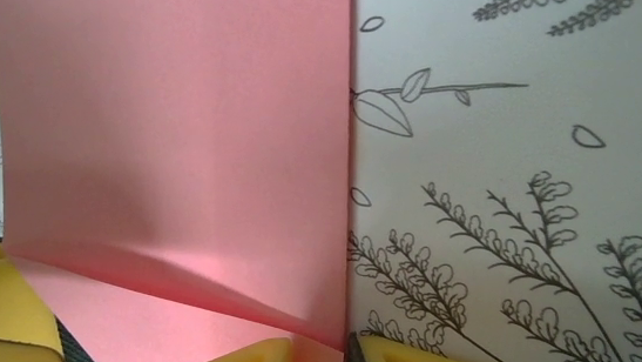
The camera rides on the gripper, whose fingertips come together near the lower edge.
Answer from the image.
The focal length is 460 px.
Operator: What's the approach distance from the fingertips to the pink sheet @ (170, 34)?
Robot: 0.032 m
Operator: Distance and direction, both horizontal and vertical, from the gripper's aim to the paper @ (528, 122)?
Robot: right 0.028 m, then up 0.052 m
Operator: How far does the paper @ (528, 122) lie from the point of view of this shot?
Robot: 0.064 m
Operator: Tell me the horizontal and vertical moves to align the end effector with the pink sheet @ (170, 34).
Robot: left 0.032 m, then up 0.059 m
